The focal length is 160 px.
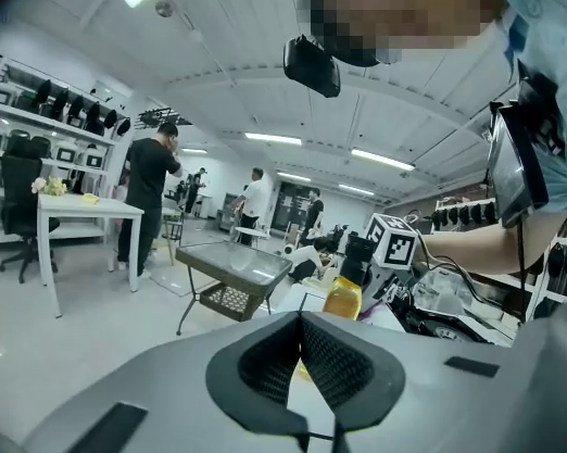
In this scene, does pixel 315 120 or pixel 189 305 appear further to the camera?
pixel 315 120

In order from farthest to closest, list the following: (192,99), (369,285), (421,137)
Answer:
1. (192,99)
2. (421,137)
3. (369,285)

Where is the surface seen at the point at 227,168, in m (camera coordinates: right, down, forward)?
(-1.800, -1.844, 5.039)

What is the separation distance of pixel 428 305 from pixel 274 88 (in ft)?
13.619

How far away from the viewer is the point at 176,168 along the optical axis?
134.4 cm

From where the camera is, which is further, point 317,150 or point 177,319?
point 317,150

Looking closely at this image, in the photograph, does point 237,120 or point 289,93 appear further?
point 237,120

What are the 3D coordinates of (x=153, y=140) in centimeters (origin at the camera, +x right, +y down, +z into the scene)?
(-116.8, -76.8, 118.4)

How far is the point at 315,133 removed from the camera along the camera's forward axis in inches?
128.67

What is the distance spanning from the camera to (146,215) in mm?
1266

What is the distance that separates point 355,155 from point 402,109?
70.12 inches

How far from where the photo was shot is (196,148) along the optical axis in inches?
200.94

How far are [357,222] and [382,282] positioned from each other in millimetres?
5149

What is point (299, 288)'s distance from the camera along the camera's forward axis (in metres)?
0.482

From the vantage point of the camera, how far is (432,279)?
1.820 metres

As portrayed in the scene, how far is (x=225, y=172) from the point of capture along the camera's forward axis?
5.058 m

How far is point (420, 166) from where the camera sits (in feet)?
9.510

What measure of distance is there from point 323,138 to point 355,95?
5.133ft

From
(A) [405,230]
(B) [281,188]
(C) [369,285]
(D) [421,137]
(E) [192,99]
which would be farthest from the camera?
(B) [281,188]

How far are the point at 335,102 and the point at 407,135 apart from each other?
4.492 feet

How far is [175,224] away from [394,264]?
3.227 meters

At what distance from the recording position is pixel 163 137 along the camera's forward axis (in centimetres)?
125.7

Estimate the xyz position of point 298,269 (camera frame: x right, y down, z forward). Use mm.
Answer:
(221, 671, 2470)
